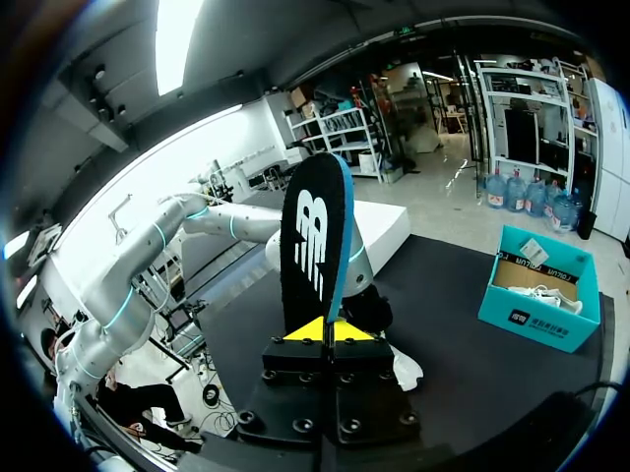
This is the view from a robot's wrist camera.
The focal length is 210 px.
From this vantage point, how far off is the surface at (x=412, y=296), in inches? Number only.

24.7

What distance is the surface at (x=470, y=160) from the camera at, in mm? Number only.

3296

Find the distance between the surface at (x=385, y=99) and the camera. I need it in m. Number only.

2.834

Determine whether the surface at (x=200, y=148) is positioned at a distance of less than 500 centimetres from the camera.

yes

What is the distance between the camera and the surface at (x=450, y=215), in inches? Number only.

85.1

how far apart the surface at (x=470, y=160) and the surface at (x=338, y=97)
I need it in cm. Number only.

287.2

